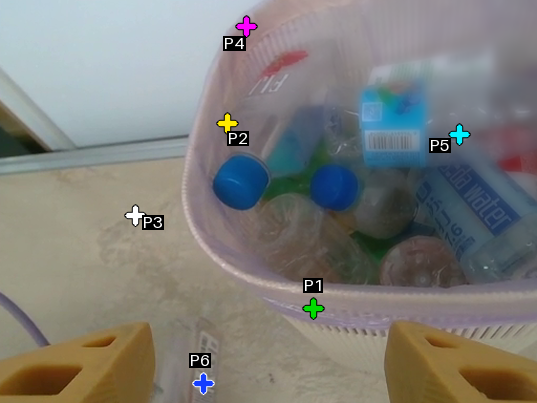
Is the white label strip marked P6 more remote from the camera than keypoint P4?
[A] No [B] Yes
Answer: B
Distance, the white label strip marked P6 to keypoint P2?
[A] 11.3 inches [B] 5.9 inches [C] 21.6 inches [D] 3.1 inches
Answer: A
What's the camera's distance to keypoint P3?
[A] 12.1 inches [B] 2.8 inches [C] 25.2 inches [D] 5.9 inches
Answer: C
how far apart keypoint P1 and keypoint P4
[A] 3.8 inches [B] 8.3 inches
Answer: B
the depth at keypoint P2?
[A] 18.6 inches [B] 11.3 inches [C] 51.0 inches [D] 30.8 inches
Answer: B
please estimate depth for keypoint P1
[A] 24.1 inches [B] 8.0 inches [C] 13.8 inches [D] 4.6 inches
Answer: B
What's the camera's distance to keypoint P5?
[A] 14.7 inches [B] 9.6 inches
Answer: B
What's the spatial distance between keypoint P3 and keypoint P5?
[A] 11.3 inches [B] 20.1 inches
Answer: B
